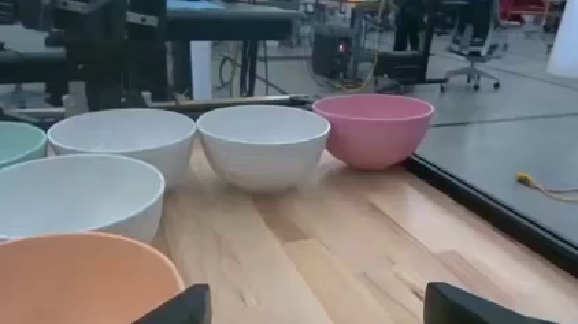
Query: Left or right of the claw is the orange bowl at column 7, row 309?
Result: left
Query: Please estimate how far the pink bowl at column 378, row 122 lies ahead of the gripper tips along its pointing axis.
Result: 41.0 cm
Query: Tell me the along-axis distance from the gripper's tips to the orange bowl at column 7, row 309.
Result: 13.4 cm
Query: Sighting down the gripper, is the pink bowl at column 378, row 122 within 4 cm of that line?
Result: no
